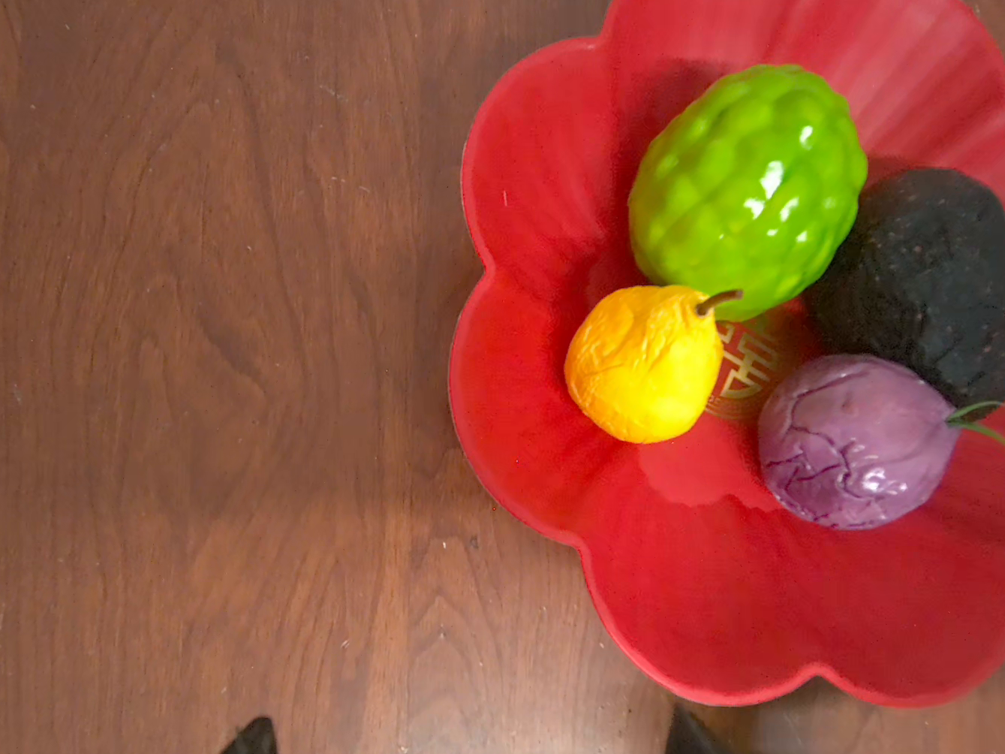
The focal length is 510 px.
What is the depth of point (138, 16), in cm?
20.3
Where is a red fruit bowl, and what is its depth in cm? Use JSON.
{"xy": [744, 602], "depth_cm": 18.1}
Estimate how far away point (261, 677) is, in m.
0.189
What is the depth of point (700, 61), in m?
0.196
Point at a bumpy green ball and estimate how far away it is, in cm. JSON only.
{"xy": [754, 170], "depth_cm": 15.9}
